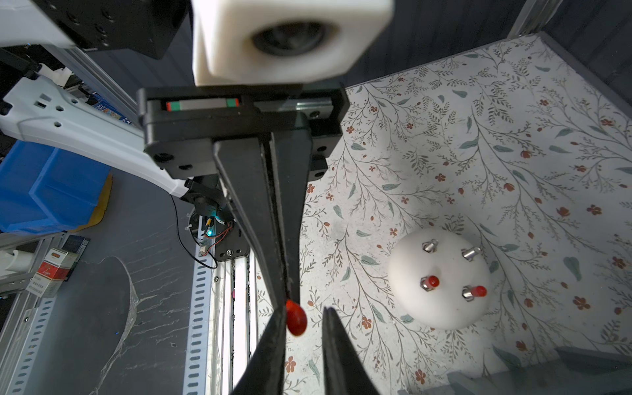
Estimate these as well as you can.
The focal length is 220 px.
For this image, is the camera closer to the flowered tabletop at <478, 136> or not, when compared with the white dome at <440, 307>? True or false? false
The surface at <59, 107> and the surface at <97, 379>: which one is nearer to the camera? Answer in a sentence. Measured from the camera, the closer of the surface at <59, 107> and the surface at <97, 379> is the surface at <59, 107>.
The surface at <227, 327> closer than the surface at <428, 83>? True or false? true
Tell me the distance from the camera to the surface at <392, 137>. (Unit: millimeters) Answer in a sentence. The photo places the surface at <392, 137> at a depth of 476 mm.
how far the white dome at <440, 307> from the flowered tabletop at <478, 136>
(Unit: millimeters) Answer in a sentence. Measured point to point, the white dome at <440, 307> and the flowered tabletop at <478, 136> are 345 mm apart.
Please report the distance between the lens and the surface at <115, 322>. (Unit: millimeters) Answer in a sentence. From the lens, the surface at <115, 322> is about 435 mm away.
